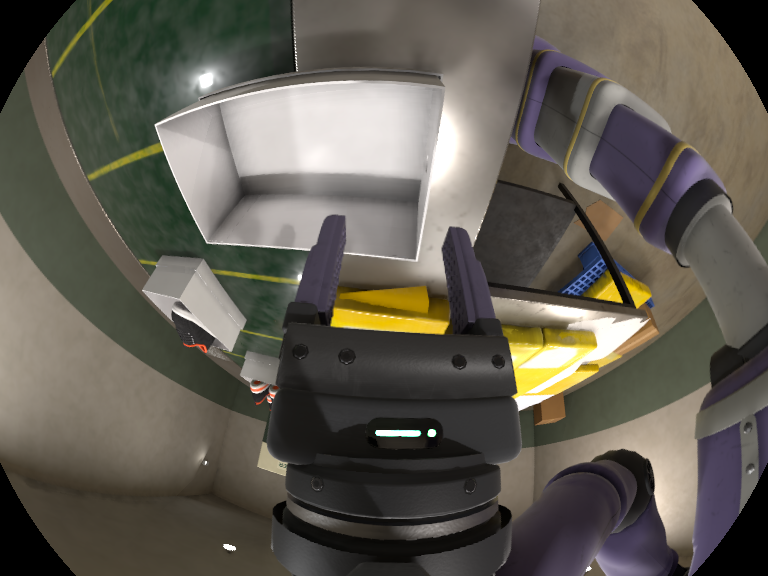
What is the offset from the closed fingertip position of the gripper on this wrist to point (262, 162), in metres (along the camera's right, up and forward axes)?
(-0.175, 0.146, 0.169)

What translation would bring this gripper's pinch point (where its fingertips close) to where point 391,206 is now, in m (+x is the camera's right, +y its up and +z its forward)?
(0.003, 0.078, 0.193)

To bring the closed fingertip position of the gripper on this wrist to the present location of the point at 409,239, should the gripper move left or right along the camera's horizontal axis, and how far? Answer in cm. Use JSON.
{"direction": "right", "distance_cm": 2.2}

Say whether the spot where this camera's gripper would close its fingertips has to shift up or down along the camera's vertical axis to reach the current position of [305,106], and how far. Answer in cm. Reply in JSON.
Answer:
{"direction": "up", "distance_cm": 18.2}

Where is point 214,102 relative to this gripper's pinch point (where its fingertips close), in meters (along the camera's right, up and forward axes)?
(-0.146, 0.124, 0.009)

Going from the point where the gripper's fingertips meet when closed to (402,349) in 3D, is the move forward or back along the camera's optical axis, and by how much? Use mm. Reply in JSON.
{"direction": "back", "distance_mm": 58}

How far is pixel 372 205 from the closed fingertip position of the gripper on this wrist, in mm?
210

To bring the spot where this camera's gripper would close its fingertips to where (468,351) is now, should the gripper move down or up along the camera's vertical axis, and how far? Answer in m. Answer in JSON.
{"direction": "down", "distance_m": 0.047}

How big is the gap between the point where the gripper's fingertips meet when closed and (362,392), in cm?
8.7

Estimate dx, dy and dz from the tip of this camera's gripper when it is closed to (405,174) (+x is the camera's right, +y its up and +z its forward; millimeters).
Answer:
(21, 114, 170)

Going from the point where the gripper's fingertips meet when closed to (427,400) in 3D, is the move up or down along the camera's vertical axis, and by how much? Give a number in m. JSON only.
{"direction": "down", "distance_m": 0.058}

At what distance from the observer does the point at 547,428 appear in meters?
3.999

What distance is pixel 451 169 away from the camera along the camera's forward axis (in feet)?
0.944

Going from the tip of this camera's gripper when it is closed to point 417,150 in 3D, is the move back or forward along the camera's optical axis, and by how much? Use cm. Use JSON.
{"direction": "forward", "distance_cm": 14.2}

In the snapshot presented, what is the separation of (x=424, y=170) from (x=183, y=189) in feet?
0.913

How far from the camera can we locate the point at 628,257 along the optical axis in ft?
3.767

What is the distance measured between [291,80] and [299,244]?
0.175m

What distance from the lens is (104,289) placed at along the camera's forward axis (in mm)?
1630

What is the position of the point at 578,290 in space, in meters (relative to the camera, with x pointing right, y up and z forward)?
(1.229, -0.016, 1.279)

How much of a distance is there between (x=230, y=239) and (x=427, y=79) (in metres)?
0.281
